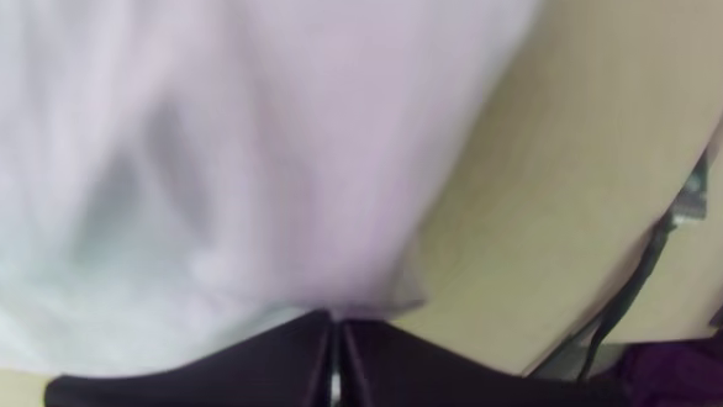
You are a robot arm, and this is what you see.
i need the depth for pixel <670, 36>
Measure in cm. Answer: 10.3cm
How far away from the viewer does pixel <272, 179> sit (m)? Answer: 0.098m
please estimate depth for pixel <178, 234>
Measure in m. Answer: 0.098m
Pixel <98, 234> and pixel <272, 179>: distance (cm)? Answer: 4.7cm
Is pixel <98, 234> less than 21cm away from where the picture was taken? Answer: yes
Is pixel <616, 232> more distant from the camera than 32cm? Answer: no
